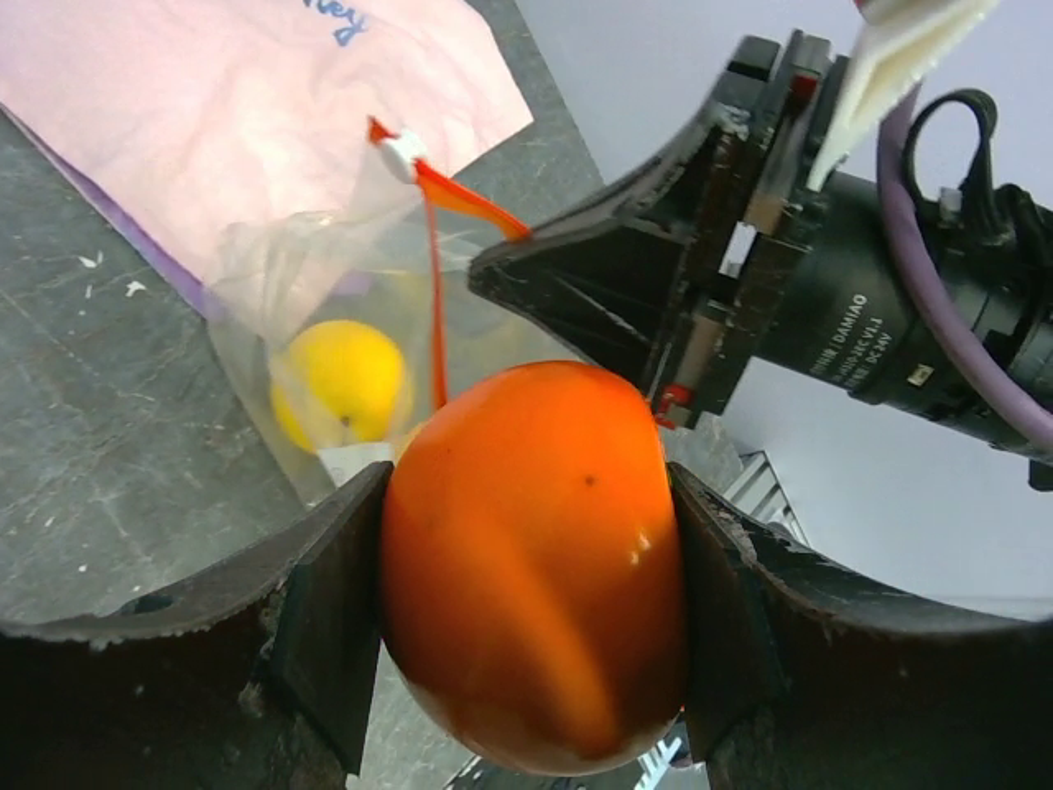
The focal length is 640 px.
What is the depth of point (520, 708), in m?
0.097
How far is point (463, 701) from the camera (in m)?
0.101
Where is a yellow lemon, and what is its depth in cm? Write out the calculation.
Location: (338, 385)
Opposite edges: (270, 395), (406, 372)
Apparent size = sqrt((406 - 270)**2 + (395 - 372)**2) = 138 px
True size ~ 8.0 cm
Depth = focal length * true size / apparent size = 640 * 8.0 / 138 = 37.1 cm
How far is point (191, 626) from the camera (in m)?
0.062
